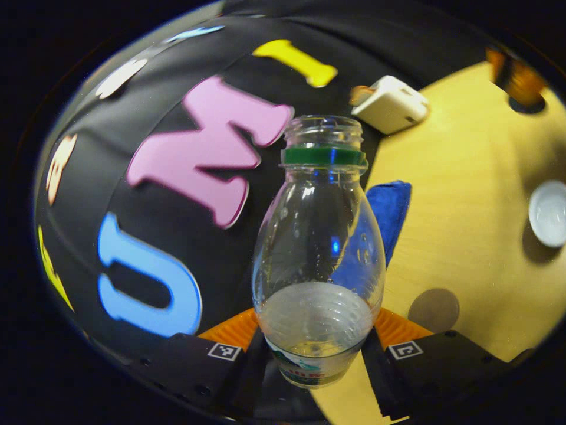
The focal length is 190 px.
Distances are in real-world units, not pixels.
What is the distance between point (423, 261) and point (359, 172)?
284 millimetres

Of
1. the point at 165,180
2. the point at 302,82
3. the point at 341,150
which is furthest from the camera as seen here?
the point at 302,82

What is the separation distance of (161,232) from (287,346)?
1.311 ft

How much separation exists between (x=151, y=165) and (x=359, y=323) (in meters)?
0.48

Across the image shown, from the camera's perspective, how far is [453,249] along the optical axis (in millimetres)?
192

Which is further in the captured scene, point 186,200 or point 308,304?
point 186,200

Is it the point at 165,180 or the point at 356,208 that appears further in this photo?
the point at 165,180

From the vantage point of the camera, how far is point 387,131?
19.89 inches

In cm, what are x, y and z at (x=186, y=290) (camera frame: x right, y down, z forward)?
(-23.0, 19.8, 36.3)

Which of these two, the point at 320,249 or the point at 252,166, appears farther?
the point at 252,166

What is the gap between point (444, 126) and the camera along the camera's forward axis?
0.915ft

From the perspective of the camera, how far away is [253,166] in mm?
413

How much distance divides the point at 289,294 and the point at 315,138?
0.07 metres

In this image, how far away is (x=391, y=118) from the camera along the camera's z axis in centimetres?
42.8

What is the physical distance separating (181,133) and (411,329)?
0.53 meters

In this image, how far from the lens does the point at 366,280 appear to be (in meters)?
0.07

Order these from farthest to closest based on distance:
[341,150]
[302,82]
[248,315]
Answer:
[302,82], [248,315], [341,150]

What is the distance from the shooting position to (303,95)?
46.5cm

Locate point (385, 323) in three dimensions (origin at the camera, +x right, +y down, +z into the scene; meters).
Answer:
(0.055, 0.072, 0.077)

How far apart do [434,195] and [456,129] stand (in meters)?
0.20

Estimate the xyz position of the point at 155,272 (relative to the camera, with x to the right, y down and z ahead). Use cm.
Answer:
(-30.5, 15.3, 34.7)

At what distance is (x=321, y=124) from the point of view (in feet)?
0.21

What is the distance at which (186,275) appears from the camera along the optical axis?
0.37 meters
